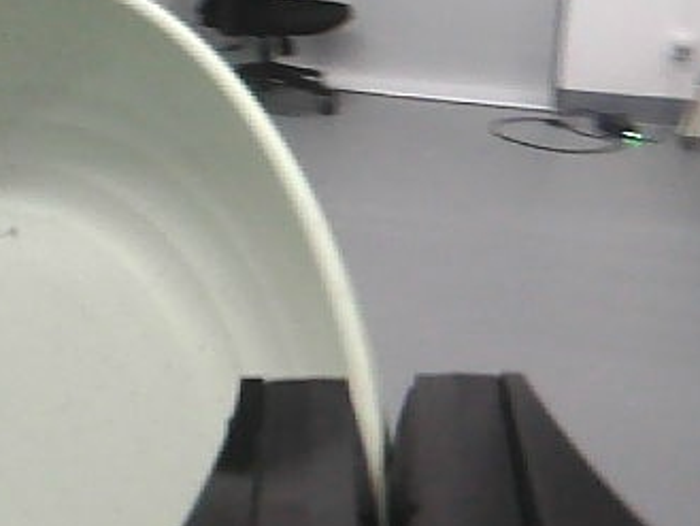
Guess how far the spot at pixel (x=324, y=316) is from the lens. [millimetres]
140
how far apart the spot at pixel (x=209, y=113) and the spot at pixel (x=198, y=69)
[millimetres]
7
depth of the spot at pixel (x=411, y=214)
[millimetres]
3091
What is the distance between the camera and the spot at pixel (x=273, y=437) (millimetres)?
103
Distance to the spot at pixel (x=150, y=429) exceeds distance to the spot at pixel (x=198, y=69) by how much (millimetres)?
23
Estimate the real-world distance between the spot at pixel (x=411, y=214) and the spot at pixel (x=656, y=326). [millimetres]
872
Estimate the camera's range to the spot at pixel (x=656, y=326). [millimetres]
2465
How far does the spot at pixel (x=209, y=113) lie from the point of view of this shot (millimetres)?
150
